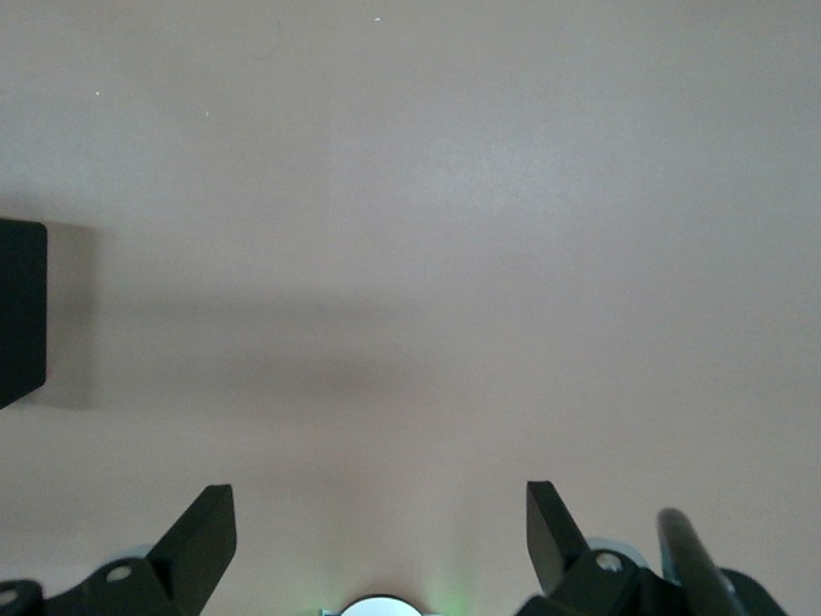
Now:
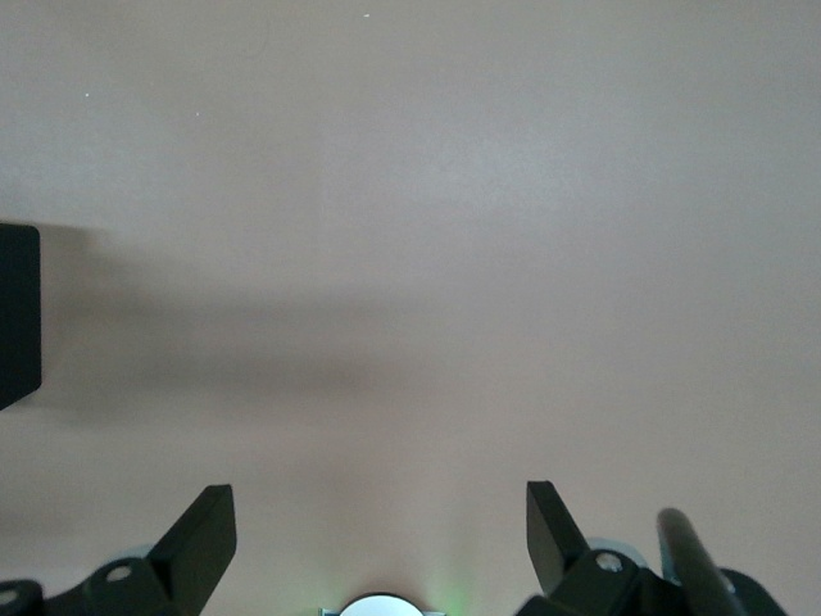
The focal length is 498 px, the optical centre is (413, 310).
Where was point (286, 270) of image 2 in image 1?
[293, 270]
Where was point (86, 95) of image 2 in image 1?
[96, 93]
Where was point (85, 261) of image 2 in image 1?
[91, 258]
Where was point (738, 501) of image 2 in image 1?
[737, 506]
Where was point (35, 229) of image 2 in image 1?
[43, 226]
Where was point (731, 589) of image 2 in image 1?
on the gripper
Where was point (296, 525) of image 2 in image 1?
[298, 525]
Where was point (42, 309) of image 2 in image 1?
[48, 306]
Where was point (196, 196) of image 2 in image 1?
[204, 196]
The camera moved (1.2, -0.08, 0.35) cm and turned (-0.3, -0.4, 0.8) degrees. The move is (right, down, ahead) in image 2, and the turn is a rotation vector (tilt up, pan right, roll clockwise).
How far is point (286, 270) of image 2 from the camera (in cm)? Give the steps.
In image 1: (293, 270)
Lens distortion: small
Without the rotation = (293, 270) rotated by (0.3, 0.4, -0.8) degrees = (296, 269)
Parallax in x = 296 - 286 = 10 px
Pixels from centre = 296 - 413 = -117 px
Depth = (focal length * move right - pixels from centre * move ahead) / parallax = (498 * 1.2 - (-117) * 0.35) / 10 = (597.6 - (-40.95)) / 10 = 638.55 / 10 = 63.9 cm
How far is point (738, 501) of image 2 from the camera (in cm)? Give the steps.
In image 1: (737, 506)
Lens distortion: small
Without the rotation = (737, 506) rotated by (0.3, 0.4, -0.8) degrees = (744, 499)
Parallax in x = 744 - 738 = 6 px, too small to triangulate
Depth ≈ 70.0 cm
